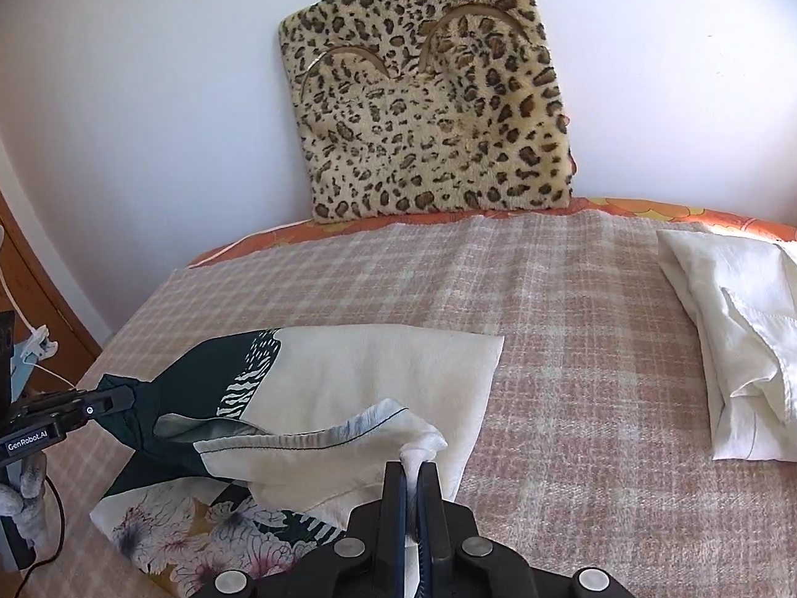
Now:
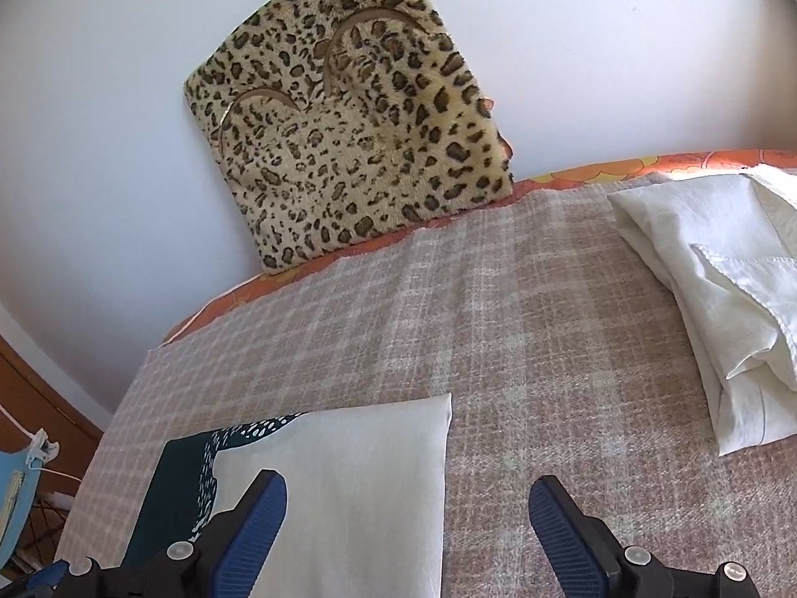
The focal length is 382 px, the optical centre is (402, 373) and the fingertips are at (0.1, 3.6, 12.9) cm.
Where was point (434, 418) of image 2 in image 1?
[487, 354]
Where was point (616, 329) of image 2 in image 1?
[643, 342]
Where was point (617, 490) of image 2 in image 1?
[627, 468]
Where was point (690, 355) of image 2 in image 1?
[701, 377]
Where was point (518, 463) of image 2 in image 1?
[548, 429]
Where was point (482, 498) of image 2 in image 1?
[513, 452]
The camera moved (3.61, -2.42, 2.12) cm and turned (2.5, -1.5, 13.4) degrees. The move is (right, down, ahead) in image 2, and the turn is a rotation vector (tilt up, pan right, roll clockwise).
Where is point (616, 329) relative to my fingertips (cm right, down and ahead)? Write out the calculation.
In image 1: (643, 342)
Lens distortion: too large to triangulate
Depth by eye: about 19.8 cm
Right of the camera: about 12.5 cm
Down from the camera: about -2.6 cm
Offset = (right, down, depth) - fingertips = (12.5, -2.6, 19.8) - (0.1, 3.6, 12.9) = (12.4, -6.2, 6.9) cm
Between the fingers? no
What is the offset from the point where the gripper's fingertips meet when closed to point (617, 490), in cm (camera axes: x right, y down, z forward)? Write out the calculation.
In image 1: (627, 468)
Lens distortion: too large to triangulate
Depth by eye: about 14.5 cm
Right of the camera: about 9.5 cm
Down from the camera: about 5.2 cm
Offset = (right, down, depth) - fingertips = (9.5, 5.2, 14.5) - (0.1, 3.6, 12.9) = (9.4, 1.6, 1.6) cm
Between the fingers? no
